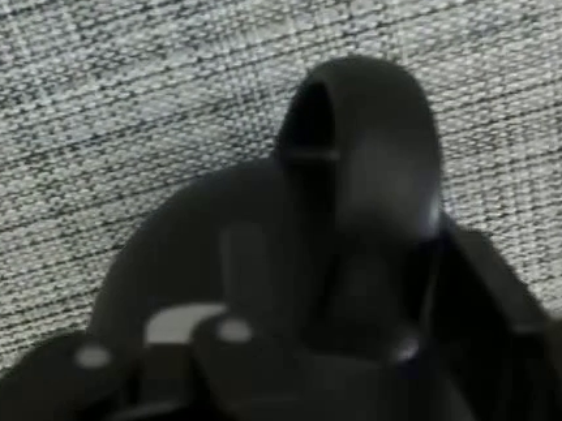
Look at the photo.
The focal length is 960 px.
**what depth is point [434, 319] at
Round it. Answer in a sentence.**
The z-distance from the camera to point [434, 319] is 17 cm.

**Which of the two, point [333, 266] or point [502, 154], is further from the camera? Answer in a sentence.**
Between point [502, 154] and point [333, 266], the one that lies farther from the camera is point [502, 154].

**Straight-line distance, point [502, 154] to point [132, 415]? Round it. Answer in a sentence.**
distance from point [502, 154] to point [132, 415] is roughly 17 cm

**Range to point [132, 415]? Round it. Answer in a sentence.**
Point [132, 415] appears at a camera distance of 12 cm.

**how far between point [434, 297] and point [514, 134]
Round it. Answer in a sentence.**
As the crow flies, point [434, 297] to point [514, 134] is 10 cm.

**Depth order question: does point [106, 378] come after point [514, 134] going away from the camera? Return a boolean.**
false

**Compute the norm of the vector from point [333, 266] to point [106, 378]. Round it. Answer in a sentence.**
Measured point to point, point [333, 266] and point [106, 378] are 7 cm apart.

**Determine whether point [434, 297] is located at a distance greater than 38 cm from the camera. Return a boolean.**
false

